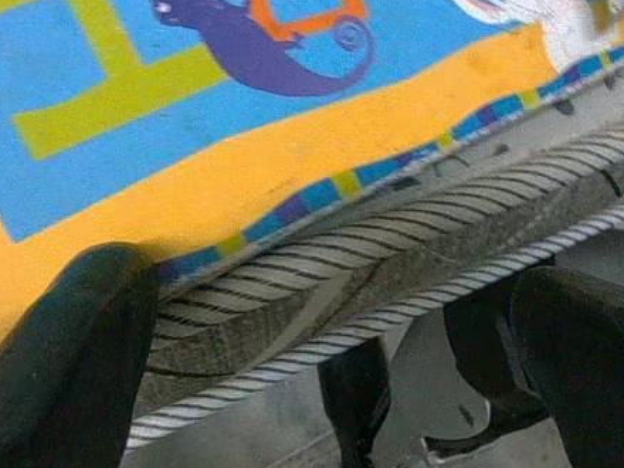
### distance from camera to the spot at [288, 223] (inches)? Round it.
4 in

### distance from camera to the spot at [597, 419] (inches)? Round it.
3 in

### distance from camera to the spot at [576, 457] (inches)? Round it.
3 in

